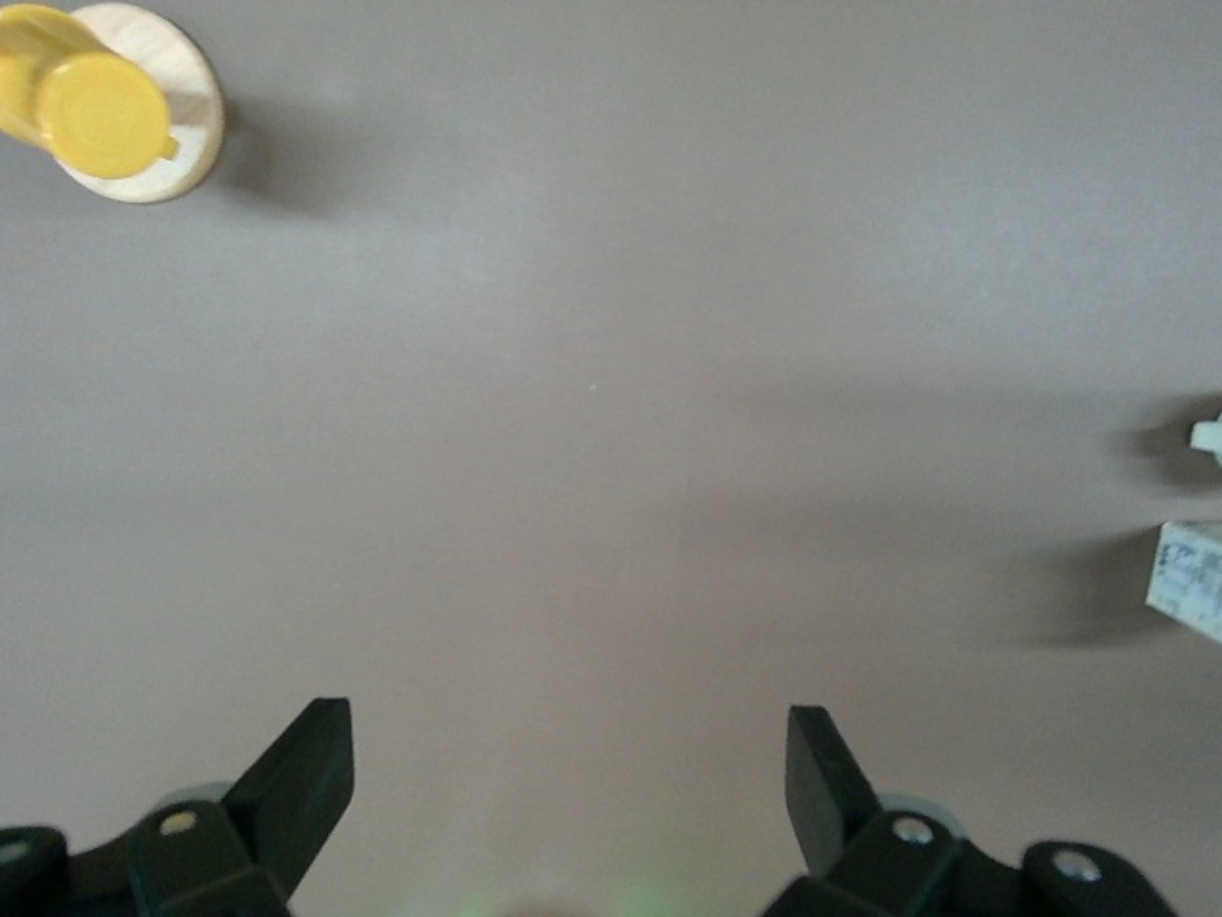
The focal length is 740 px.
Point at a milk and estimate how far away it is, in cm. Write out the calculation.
Location: (1188, 579)
Edges: (1183, 524), (1183, 625)
Size in pixels = 625 - 524 = 101 px
Physical size: about 7.9 cm
Distance = focal length * physical size / size in pixels = 740 * 7.9 / 101 = 57.9 cm
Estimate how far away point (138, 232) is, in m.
0.553
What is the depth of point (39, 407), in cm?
58.1
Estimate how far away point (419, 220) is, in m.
0.551
